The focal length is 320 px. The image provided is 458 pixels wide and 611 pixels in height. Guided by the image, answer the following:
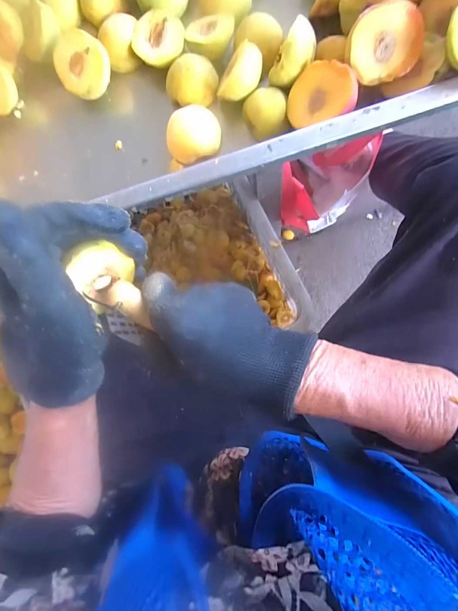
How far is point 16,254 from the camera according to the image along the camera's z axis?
0.172 meters

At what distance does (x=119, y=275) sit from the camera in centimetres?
24.0

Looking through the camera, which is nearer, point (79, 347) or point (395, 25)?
point (79, 347)

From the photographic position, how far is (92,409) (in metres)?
0.257

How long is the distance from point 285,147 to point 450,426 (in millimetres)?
269

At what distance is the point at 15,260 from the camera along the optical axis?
0.174 m

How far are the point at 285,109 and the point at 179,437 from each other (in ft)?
1.236

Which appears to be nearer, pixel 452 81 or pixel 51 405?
pixel 51 405

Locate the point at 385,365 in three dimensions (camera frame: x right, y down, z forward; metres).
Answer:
(0.107, 0.041, 0.220)

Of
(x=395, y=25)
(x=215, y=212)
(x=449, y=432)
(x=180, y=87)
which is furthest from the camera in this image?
(x=215, y=212)

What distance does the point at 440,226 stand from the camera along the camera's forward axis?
0.349 metres

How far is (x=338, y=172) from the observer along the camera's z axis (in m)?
0.629

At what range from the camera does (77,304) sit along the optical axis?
19.9 centimetres

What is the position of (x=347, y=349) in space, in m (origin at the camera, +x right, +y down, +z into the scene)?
(0.084, 0.031, 0.230)

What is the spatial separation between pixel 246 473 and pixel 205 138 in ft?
1.124

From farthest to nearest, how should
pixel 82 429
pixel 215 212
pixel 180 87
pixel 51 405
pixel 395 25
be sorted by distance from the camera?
pixel 215 212, pixel 180 87, pixel 395 25, pixel 82 429, pixel 51 405

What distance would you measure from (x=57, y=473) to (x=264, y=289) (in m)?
0.465

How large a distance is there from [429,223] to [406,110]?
0.398 feet

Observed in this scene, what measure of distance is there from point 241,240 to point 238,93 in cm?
33.5

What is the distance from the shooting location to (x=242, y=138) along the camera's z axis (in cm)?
40.9

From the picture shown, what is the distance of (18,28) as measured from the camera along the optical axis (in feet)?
1.264

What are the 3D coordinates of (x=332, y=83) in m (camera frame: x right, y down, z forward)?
(0.102, -0.219, 0.318)

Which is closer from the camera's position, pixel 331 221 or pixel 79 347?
pixel 79 347
